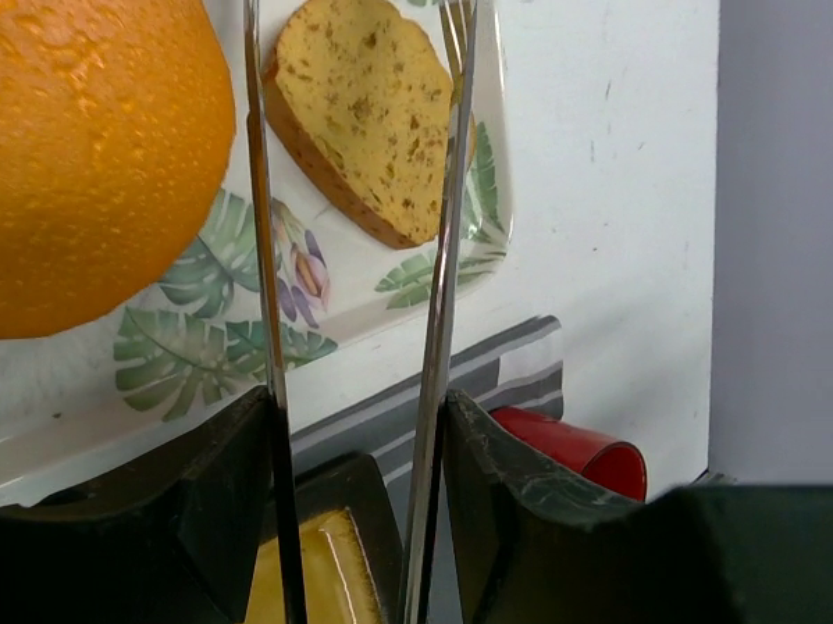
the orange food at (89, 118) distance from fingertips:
0.093 meters.
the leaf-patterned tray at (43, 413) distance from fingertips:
0.134 meters.
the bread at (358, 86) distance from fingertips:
0.147 meters.
